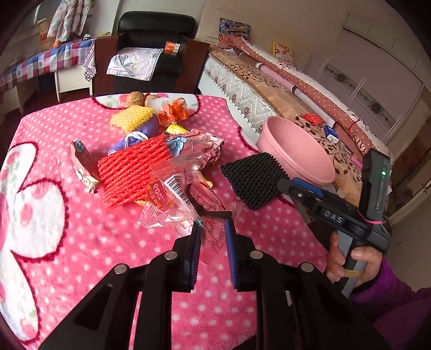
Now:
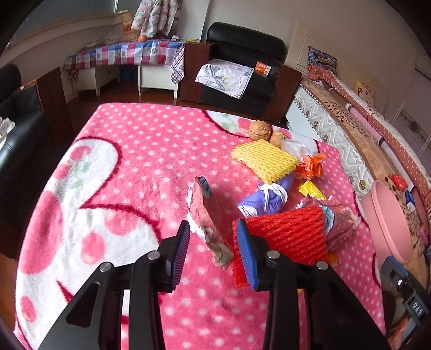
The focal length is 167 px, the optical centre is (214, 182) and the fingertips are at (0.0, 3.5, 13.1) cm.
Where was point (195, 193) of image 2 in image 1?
[73, 150]
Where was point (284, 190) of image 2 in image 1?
[143, 134]
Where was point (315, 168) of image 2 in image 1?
[177, 113]
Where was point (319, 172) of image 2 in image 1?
[184, 115]
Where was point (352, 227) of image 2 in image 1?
[212, 147]
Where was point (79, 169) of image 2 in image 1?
[13, 168]
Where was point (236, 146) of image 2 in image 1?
[113, 116]
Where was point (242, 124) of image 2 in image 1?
[123, 99]
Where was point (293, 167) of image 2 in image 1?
[150, 115]
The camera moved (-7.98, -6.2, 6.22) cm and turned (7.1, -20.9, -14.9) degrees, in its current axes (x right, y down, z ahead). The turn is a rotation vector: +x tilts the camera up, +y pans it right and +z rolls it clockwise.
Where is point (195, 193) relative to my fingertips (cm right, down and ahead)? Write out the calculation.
Same point in image 1: (73, 150)
Lens distortion: too large to triangulate
Depth by eye ≈ 13.9 cm
Right of the camera = (x - centre x) · depth / focal length = (195 - 214) · 13.9 / 167 = -1.6 cm
Down from the camera = (y - centre y) · depth / focal length = (193 - 182) · 13.9 / 167 = 0.9 cm
Offset = (right, down, depth) - fingertips = (-1.6, 0.9, 13.9) - (0.0, 3.5, 13.1) = (-1.6, -2.6, 0.8) cm
Between the fingers? no
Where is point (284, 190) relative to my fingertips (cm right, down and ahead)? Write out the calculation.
Same point in image 1: (143, 134)
Lens distortion: too large to triangulate
Depth by eye ≈ 17.8 cm
Right of the camera ≈ 8.0 cm
Down from the camera ≈ 0.9 cm
Offset = (right, down, depth) - fingertips = (8.0, 0.9, 17.8) - (0.0, 3.5, 13.1) = (8.0, -2.6, 4.7) cm
Between the fingers? no
